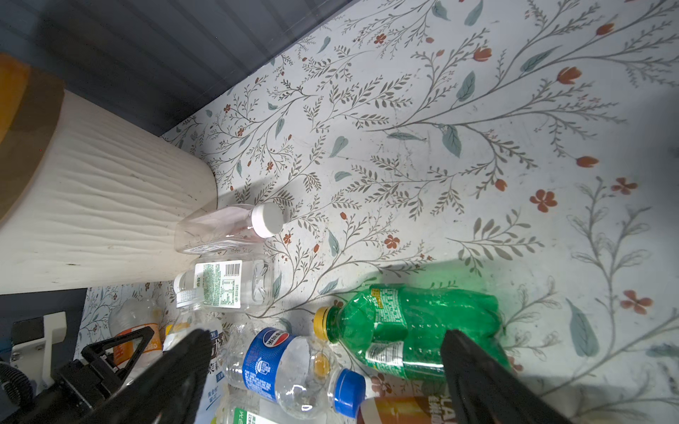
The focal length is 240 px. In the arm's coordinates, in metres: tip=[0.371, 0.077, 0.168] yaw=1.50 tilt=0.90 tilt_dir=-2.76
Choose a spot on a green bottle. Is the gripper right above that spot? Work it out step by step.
Green bottle: at (422, 323)
Where the gripper would land: (401, 318)
Error right in the image ≈ 0.016 m
Error up in the image ≈ -0.002 m
Image right, in the arm's axes = (cos(yaw), sin(yaw)) = (cos(1.50), sin(1.50)) = (0.071, 0.997)
Image up, in the arm's axes = (-sin(yaw), cos(yaw)) = (-0.997, 0.071)
Move = error right × image right + error up × image up = 0.016 × (0.071, 0.997) + (-0.002) × (-0.997, 0.071) = (0.003, 0.016) m
Target = tip + move = (0.371, 0.077) + (0.003, 0.016) = (0.374, 0.093) m
Length of the move = √(0.003² + 0.016²) = 0.016 m
Lined up (within 0.02 m)? 0.016 < 0.02, so yes
